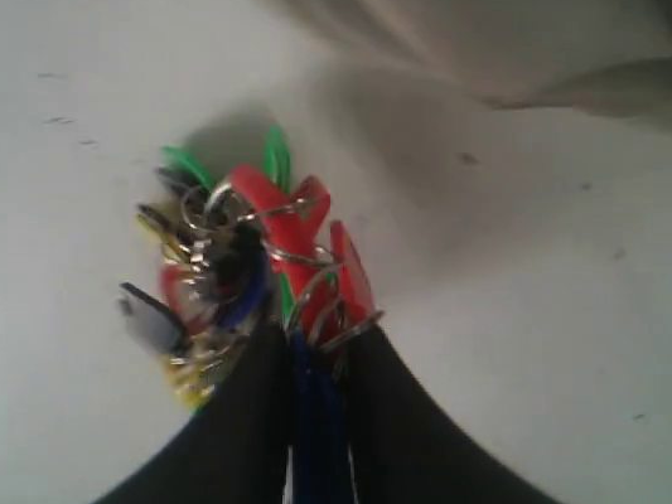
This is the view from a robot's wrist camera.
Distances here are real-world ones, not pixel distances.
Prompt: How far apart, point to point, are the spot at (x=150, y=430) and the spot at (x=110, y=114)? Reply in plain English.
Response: The estimated distance from the spot at (x=110, y=114) to the spot at (x=150, y=430) is 131mm.

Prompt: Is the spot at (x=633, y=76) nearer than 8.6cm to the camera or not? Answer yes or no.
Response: No

